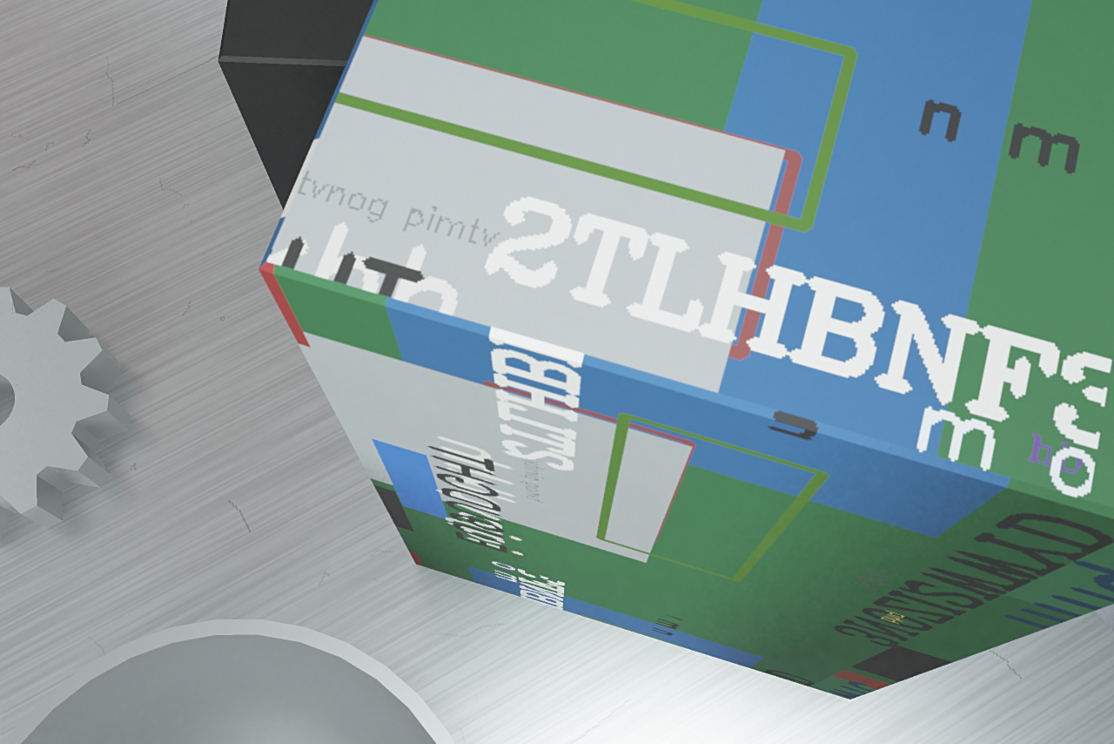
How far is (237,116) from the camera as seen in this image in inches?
12.58

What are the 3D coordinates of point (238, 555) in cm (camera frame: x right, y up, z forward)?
(-7.3, -4.2, 28.0)

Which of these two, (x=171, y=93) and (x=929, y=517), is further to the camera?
(x=171, y=93)

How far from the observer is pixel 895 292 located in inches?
4.95

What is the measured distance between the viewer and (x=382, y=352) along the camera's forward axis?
5.52 inches

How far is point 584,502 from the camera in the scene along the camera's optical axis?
17.7 cm

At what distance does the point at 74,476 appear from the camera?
0.278 metres

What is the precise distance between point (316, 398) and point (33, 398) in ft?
0.207

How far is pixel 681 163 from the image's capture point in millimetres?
131

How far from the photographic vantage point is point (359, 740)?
0.836 ft

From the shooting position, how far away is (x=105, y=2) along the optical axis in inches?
13.04

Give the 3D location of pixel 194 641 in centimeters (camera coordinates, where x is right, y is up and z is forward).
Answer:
(-7.1, -5.3, 23.8)

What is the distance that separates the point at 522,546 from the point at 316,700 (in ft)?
0.215

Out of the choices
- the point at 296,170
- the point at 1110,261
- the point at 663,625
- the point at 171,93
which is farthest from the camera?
the point at 171,93

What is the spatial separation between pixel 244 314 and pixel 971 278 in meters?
0.212

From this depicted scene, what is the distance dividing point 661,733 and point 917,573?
124mm

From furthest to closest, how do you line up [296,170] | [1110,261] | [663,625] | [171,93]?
[171,93] → [296,170] → [663,625] → [1110,261]

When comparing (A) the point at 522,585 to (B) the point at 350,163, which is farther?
(A) the point at 522,585

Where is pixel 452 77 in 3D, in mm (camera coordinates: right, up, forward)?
(-12, 32, 134)

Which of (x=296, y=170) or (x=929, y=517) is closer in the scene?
(x=929, y=517)

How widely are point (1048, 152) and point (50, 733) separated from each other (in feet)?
0.677

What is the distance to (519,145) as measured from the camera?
0.131 metres
